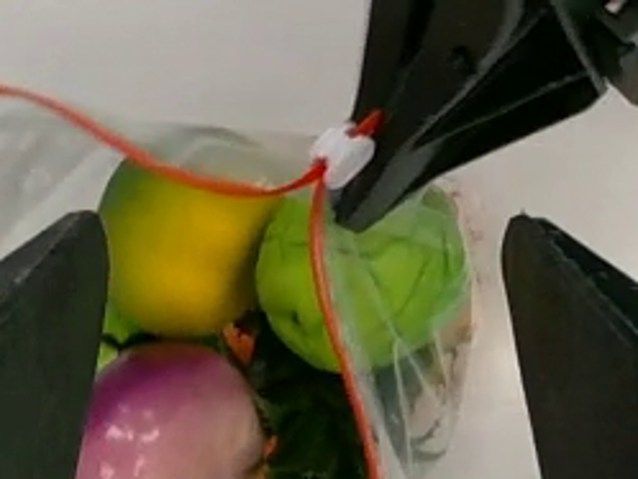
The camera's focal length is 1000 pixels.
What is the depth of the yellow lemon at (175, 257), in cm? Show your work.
True span ≈ 5.0 cm
Edges: (157, 334), (193, 188)
Span in pixels = √((193 − 157)² + (334 − 188)²) = 150 px
Depth = focal length × true span ÷ span in pixels = 1000 × 5.0 ÷ 150 = 33.3 cm
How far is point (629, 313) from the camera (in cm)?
10.4
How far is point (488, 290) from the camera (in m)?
0.476
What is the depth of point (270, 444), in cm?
32.3
